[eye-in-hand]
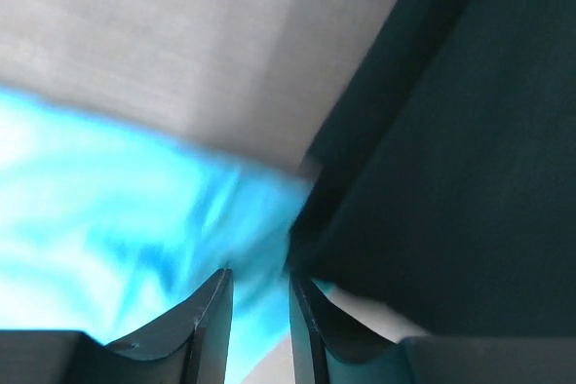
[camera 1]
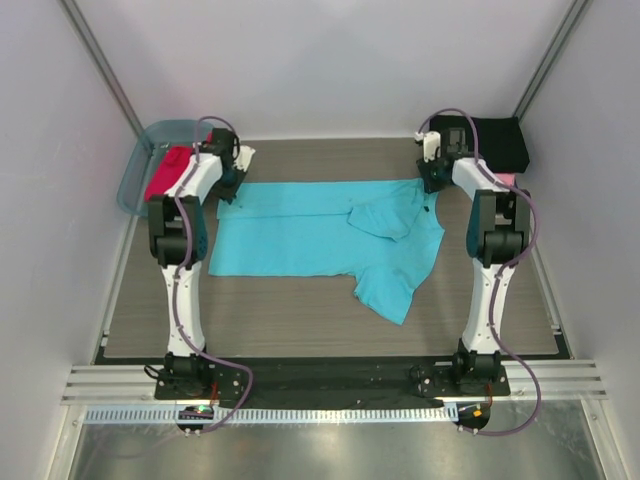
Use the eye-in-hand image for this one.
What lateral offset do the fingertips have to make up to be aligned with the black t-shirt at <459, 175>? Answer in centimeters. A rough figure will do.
8 right
